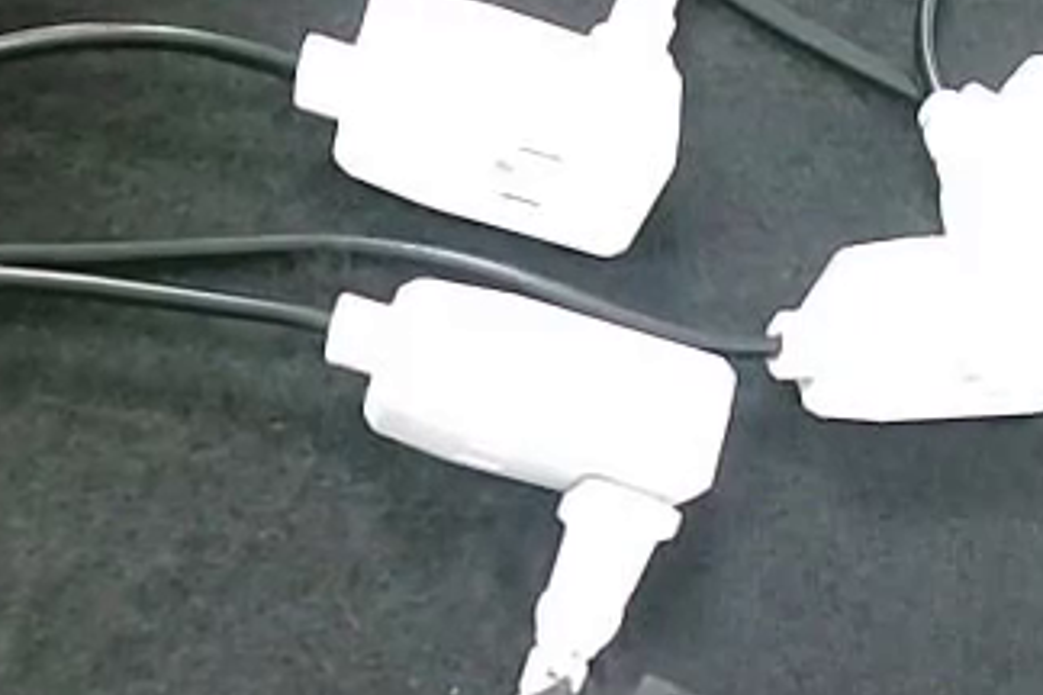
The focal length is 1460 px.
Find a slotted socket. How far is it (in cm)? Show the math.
Pixel: (503, 111)
Edges: (298, 68), (680, 98)
Size in pixels = √((680 - 298)² + (98 - 68)²) = 383 px
Physical size ≈ 5.5 cm
Depth = focal length · physical size / size in pixels = 1460 · 5.5 / 383 = 21.0 cm
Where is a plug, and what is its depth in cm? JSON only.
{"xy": [542, 387], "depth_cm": 19.2}
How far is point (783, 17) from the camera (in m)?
0.26
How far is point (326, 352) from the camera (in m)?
0.20
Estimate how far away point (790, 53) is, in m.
0.26
